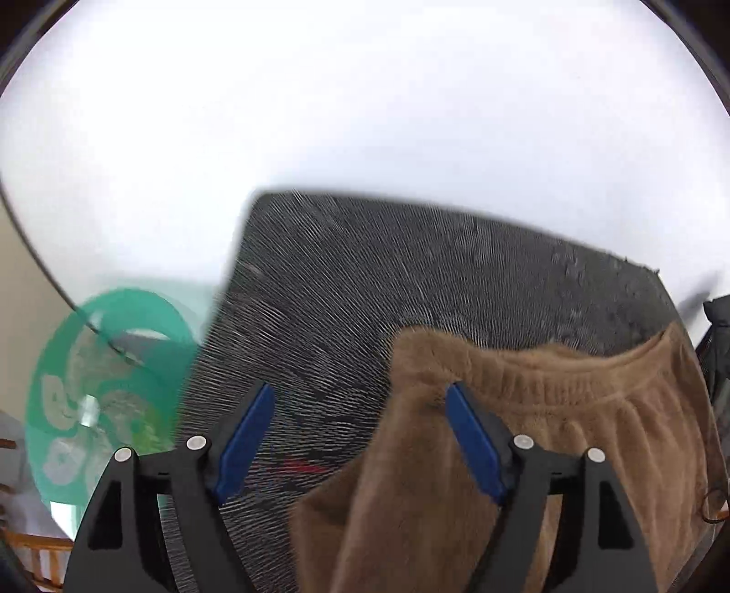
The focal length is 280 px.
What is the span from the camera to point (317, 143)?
28.4 centimetres

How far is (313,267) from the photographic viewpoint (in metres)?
0.23

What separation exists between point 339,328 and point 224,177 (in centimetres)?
27.7

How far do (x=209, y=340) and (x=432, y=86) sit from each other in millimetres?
325

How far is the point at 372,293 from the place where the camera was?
22.1 cm

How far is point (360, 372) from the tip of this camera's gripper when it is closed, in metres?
0.05

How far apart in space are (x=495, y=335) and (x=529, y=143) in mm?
250

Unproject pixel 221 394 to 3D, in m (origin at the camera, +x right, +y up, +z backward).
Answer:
(-0.093, -0.059, -0.162)

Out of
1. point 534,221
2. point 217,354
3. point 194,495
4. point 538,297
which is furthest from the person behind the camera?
point 534,221

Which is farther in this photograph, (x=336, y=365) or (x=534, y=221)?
(x=534, y=221)

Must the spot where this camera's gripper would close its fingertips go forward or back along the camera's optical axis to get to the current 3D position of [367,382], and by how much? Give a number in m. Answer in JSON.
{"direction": "forward", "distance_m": 0.049}

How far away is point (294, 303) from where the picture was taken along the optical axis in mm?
208

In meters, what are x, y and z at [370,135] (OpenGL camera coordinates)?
(0.010, 0.196, -0.275)

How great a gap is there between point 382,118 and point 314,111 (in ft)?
0.25

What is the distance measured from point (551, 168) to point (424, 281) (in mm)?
260

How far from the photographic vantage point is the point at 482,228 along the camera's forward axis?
0.960 ft

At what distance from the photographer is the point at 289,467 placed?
143mm

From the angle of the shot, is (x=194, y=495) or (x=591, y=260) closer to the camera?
(x=194, y=495)

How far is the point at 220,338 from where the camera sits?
0.18 metres

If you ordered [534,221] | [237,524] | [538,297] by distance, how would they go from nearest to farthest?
[237,524] < [538,297] < [534,221]

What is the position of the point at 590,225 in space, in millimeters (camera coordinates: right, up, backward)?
(366, 130, -319)

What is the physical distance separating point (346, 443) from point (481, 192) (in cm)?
32.8

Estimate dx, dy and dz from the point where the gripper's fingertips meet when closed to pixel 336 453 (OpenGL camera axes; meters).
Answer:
(-0.015, -0.054, -0.021)

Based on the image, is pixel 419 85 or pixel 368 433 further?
pixel 419 85

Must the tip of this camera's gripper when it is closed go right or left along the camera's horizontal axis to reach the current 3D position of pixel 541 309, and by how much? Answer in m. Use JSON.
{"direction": "right", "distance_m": 0.179}

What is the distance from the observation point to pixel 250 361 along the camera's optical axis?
0.585 ft

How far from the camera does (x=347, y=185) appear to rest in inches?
12.79
